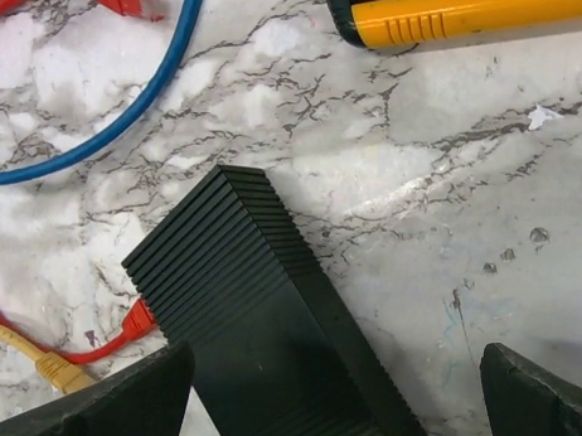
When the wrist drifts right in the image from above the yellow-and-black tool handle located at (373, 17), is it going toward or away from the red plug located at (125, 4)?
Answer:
away from
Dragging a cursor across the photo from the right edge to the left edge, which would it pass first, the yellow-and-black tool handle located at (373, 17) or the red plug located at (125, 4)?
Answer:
the yellow-and-black tool handle
